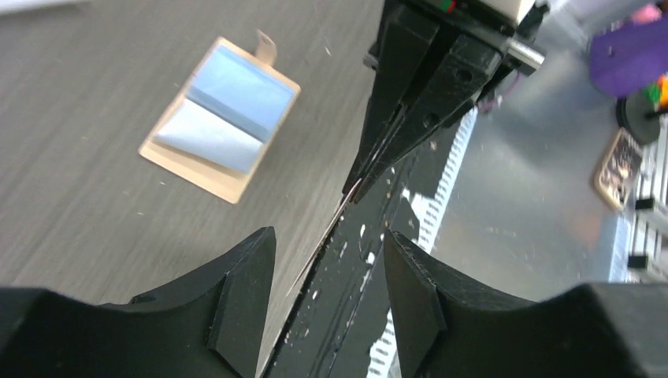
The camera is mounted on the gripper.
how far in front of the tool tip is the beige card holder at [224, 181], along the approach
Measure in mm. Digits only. 149
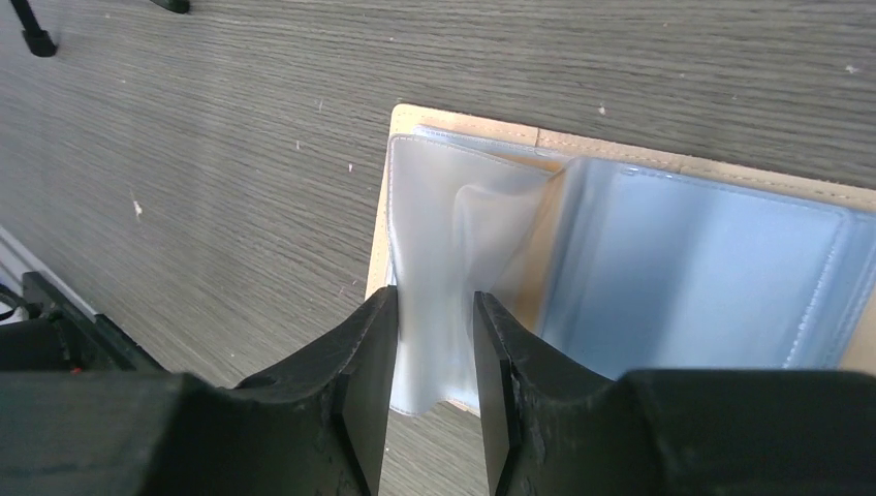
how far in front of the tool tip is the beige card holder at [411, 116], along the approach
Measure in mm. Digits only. 64
